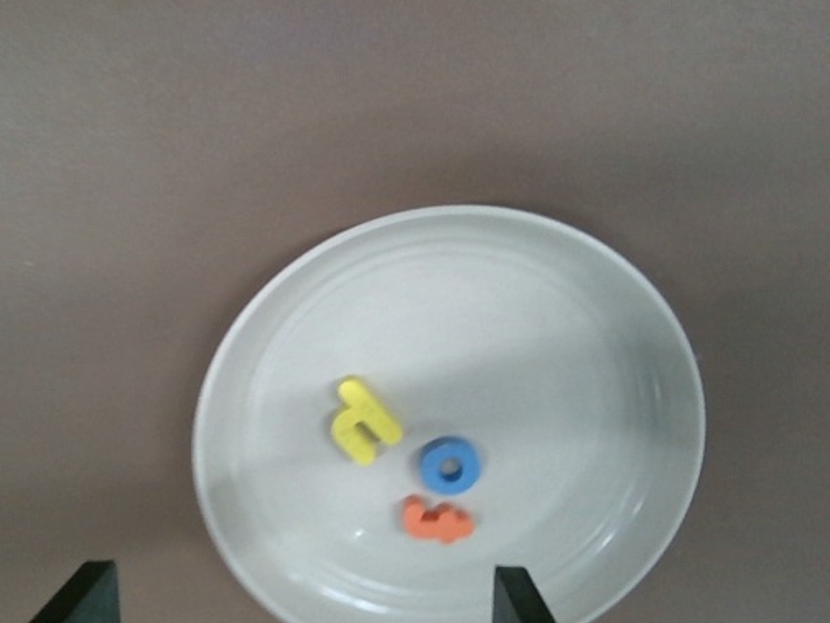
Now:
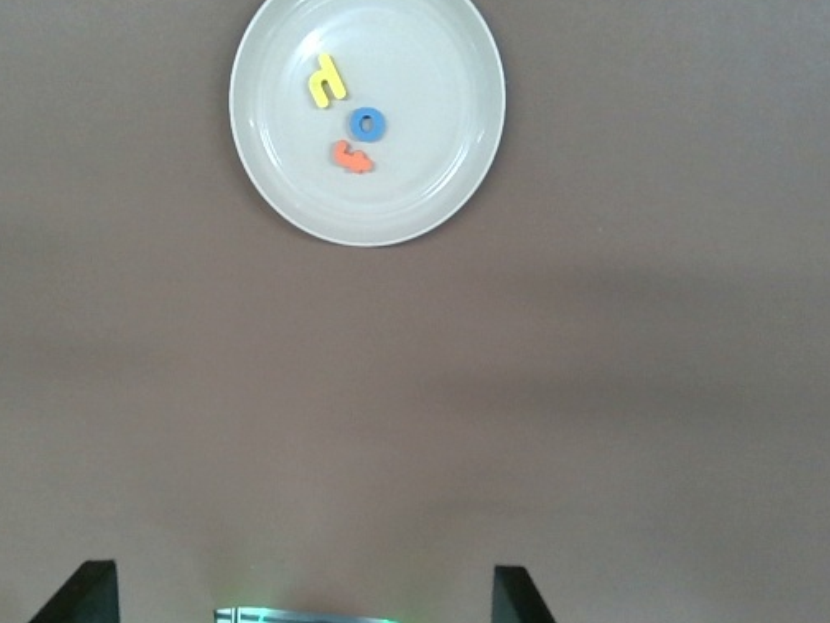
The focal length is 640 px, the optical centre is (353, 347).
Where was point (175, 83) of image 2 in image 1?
[109, 475]
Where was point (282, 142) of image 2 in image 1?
[312, 525]
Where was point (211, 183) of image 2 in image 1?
[210, 601]
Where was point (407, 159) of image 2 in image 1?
[531, 497]
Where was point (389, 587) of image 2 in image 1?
out of view
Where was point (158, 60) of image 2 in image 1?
[72, 449]
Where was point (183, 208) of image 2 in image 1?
out of view
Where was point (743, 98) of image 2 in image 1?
out of view
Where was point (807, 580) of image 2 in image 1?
out of view
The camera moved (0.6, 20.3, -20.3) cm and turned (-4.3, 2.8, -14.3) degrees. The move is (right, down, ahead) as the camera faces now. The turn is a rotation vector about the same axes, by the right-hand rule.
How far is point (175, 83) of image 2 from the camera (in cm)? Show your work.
Match in image 1: (109, 475)
Lens distortion: small
With the camera's turn undone = (109, 475) rotated by (4.3, -2.8, 14.3) degrees = (56, 360)
Disparity in y = 360 - 83 = 277 px
Pixels from centre = 360 - 347 = 13 px
Depth = (focal length × move down - pixels from centre × move ahead) / disparity = (640 × 20.3 - 13 × (-20.3)) / 277 = (12992 - (-263.9)) / 277 = 13255.9 / 277 = 47.9 cm
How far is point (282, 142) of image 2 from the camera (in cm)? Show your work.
Match in image 1: (312, 525)
Lens distortion: small
With the camera's turn undone = (312, 525) rotated by (4.3, -2.8, 14.3) degrees = (245, 456)
Disparity in y = 456 - 142 = 314 px
Pixels from centre = 456 - 347 = 109 px
Depth = (focal length × move down - pixels from centre × move ahead) / disparity = (640 × 20.3 - 109 × (-20.3)) / 314 = (12992 - (-2212.7)) / 314 = 15204.7 / 314 = 48.4 cm
